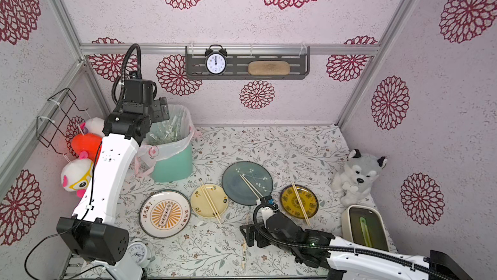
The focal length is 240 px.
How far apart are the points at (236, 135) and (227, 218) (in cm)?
43.9
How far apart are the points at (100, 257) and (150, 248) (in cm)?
40.7
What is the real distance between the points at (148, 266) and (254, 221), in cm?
42.4
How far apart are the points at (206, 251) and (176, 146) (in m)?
0.386
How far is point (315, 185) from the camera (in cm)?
101.9
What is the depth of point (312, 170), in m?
1.070
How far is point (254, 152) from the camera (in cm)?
113.3
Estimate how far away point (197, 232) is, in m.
0.893
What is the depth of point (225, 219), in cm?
91.9
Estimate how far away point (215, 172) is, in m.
1.060
